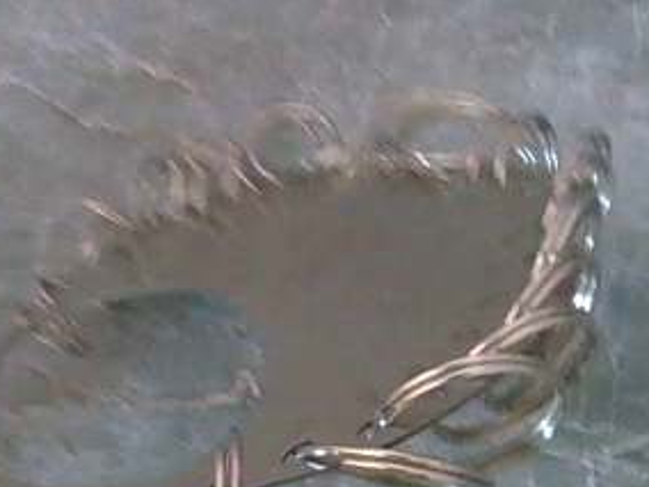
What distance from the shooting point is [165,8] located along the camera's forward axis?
26.6cm

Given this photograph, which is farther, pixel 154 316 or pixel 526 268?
pixel 154 316

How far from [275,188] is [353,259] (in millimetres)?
31

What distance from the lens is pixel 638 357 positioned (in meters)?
0.192

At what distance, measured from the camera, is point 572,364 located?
197 mm

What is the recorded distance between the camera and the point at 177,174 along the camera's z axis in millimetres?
255

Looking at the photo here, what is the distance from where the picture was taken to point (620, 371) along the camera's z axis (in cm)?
19.3

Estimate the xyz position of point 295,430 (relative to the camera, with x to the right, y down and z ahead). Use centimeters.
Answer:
(-0.7, 4.6, 22.2)

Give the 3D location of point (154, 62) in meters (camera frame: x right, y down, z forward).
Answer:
(-0.052, -0.055, 0.266)

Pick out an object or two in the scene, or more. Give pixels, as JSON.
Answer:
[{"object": "keyring", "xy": [273, 268]}]

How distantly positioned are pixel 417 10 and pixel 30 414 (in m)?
0.163

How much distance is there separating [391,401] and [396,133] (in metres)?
0.066

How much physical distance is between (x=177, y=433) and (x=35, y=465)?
5.3 centimetres

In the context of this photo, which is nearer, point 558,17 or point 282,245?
point 558,17

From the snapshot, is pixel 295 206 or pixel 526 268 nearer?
pixel 526 268

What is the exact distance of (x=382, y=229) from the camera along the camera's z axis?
8.69 inches

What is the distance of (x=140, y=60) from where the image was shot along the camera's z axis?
0.268 metres

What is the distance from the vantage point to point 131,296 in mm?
255
